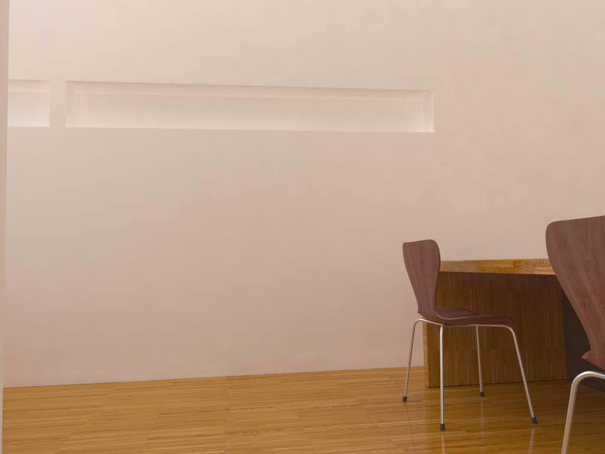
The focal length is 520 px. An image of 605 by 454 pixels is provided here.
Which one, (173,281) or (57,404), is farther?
(173,281)

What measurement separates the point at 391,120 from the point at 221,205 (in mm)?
1242

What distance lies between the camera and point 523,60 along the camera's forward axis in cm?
328

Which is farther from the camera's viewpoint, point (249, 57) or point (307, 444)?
point (249, 57)

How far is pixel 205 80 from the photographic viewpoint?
2.99 m

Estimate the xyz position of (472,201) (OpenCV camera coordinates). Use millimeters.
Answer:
(1027, -155, 3168)

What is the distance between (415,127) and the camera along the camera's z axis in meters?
3.38

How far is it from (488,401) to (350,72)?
1948mm

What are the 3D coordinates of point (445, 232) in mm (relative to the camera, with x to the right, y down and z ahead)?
(852, 34, 3130)

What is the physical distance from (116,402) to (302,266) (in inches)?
46.9

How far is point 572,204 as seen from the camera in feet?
10.7

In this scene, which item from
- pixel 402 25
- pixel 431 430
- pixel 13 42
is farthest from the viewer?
pixel 402 25

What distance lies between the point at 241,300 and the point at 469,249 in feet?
4.55

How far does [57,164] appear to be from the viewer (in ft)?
9.33

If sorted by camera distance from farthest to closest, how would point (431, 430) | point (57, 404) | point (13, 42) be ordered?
point (13, 42) > point (57, 404) > point (431, 430)

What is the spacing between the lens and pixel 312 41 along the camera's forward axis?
10.2 ft

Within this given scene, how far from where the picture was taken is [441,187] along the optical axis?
315 centimetres

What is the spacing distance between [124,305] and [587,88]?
122 inches

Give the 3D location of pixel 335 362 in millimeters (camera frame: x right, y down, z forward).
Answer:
(187, 768, 2981)

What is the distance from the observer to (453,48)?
3222 mm

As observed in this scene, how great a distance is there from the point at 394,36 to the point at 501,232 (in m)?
1.35

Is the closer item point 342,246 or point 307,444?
point 307,444

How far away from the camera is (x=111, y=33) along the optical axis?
2936mm
